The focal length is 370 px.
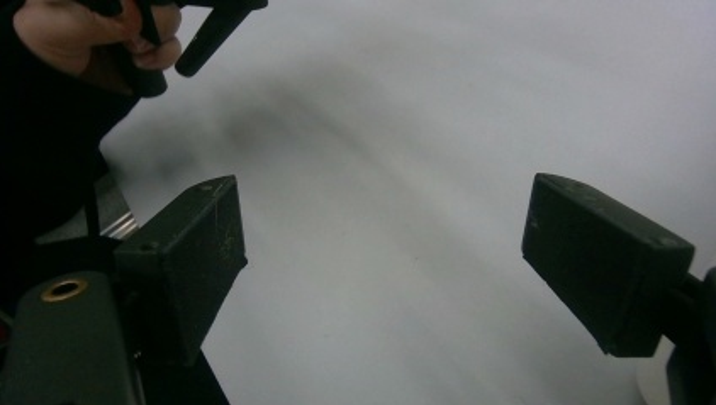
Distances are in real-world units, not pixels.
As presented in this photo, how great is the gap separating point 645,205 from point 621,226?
15.0 centimetres

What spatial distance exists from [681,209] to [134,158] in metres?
0.386

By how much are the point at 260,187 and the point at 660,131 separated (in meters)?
0.249

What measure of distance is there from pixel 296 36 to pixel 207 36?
20.2 centimetres

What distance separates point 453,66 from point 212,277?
10.18 inches

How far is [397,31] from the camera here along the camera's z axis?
0.332 meters

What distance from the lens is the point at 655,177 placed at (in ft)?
0.633

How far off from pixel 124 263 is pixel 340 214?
0.169 meters

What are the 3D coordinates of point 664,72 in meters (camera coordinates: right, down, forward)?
(0.193, -0.082, 0.231)

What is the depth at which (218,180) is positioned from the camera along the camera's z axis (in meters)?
0.097

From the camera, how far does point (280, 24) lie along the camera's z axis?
1.308ft

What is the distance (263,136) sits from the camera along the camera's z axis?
0.295 m

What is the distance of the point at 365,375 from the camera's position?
173mm

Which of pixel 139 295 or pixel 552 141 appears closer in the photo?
pixel 139 295

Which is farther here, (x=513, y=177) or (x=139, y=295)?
(x=513, y=177)

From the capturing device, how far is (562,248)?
0.086 meters

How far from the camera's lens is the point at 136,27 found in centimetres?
20.2

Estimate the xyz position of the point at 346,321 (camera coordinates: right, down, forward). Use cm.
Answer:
(-0.6, 6.2, 19.1)

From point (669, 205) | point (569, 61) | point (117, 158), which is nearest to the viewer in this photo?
point (669, 205)

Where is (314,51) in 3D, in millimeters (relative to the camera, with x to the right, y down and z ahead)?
(-41, -143, 348)

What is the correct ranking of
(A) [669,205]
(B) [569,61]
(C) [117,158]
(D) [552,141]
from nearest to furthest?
(A) [669,205] → (D) [552,141] → (B) [569,61] → (C) [117,158]

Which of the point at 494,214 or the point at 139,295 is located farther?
the point at 494,214

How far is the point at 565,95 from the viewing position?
9.46 inches
